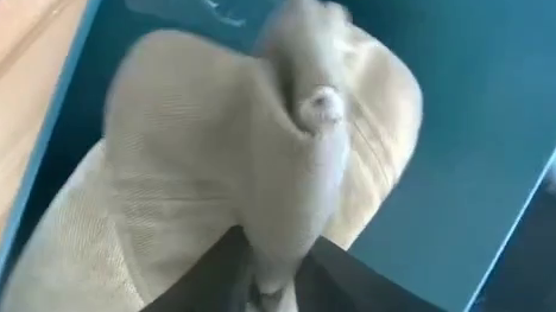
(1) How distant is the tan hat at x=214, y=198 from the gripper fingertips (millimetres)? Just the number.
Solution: 21
